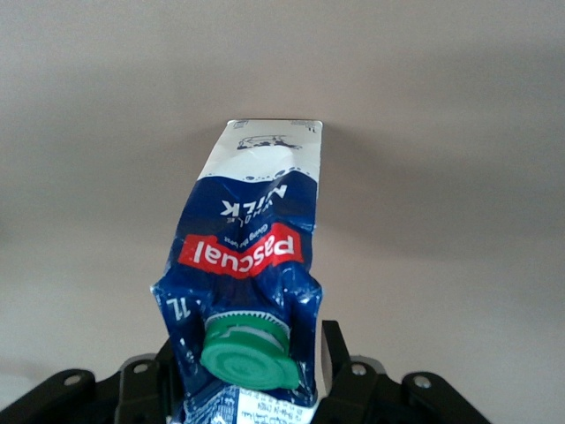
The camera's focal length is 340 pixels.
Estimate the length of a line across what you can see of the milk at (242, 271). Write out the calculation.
Real span ~ 5.1 cm
Opposite edges: (164, 271), (309, 271)
Span in pixels = 309 - 164 = 145 px
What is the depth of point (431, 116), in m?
0.248
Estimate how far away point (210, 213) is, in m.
0.153
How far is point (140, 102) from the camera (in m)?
0.280
